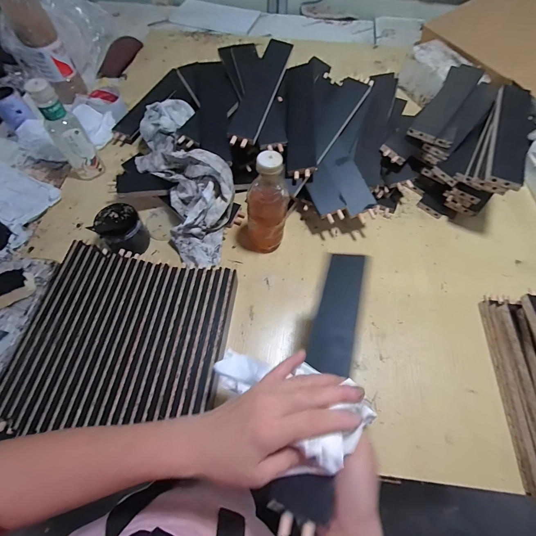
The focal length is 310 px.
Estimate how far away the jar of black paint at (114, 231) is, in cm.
59.0
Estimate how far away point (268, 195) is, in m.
0.508
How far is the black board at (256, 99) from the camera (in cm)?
64.0
